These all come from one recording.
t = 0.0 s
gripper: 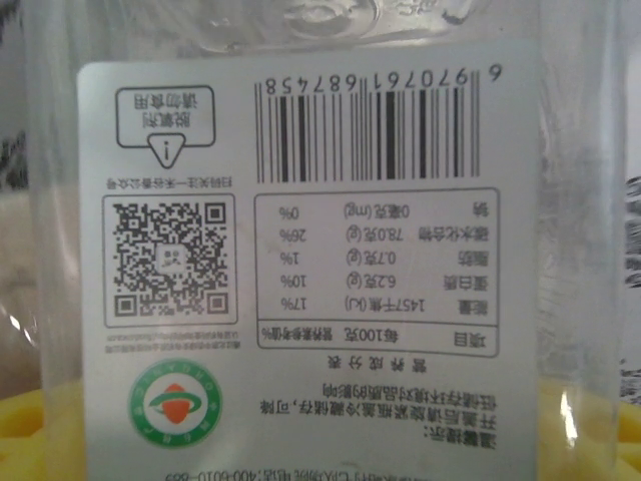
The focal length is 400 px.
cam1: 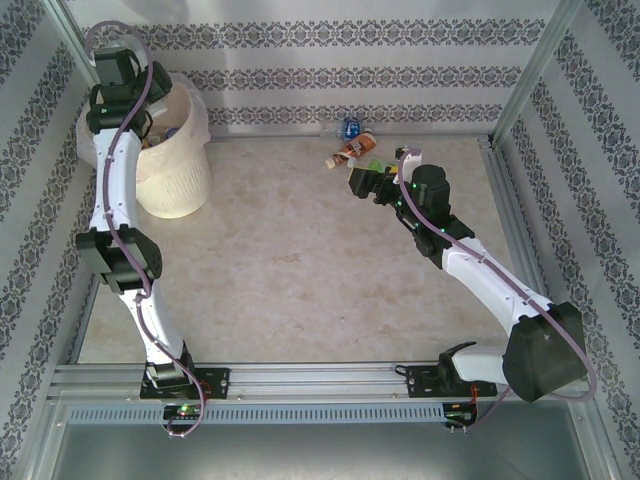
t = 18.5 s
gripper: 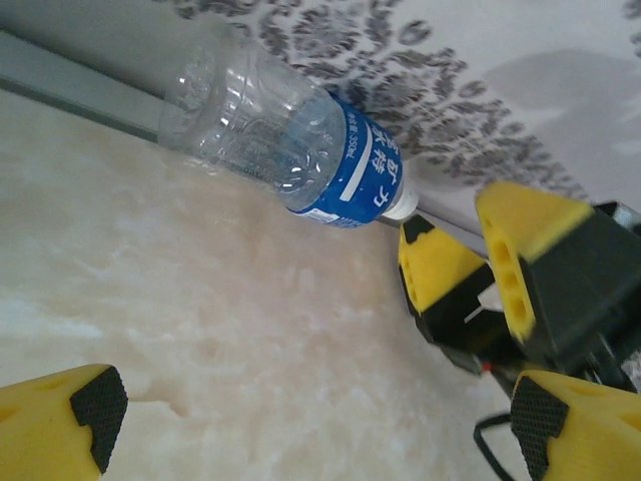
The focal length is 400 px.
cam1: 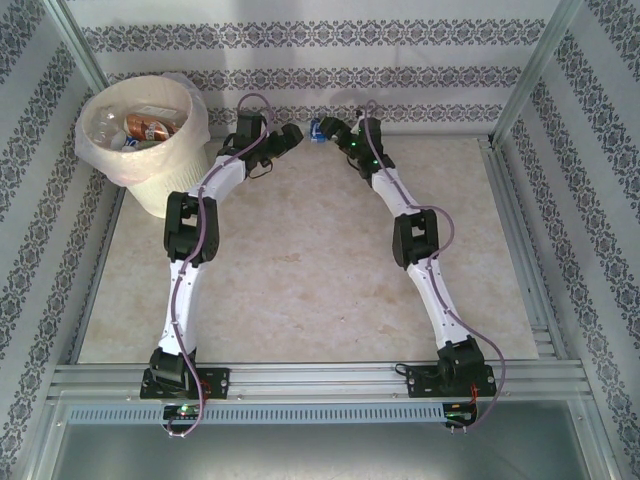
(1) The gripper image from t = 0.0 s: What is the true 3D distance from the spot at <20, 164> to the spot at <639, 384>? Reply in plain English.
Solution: Just about 539mm.
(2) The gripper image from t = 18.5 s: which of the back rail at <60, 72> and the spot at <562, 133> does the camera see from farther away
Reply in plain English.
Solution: Farther: the spot at <562, 133>
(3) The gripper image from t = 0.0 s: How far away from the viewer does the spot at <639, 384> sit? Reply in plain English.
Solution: Somewhere near 340mm.
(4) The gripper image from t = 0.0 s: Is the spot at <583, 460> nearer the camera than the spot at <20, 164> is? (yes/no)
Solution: yes
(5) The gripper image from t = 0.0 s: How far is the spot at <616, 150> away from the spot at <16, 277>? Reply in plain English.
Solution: Close to 335mm.
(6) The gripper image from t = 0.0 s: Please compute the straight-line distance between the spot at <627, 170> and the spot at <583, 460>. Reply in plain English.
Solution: Somewhere around 250mm.
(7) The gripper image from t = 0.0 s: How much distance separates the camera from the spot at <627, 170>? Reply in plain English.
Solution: Estimated at 239mm.
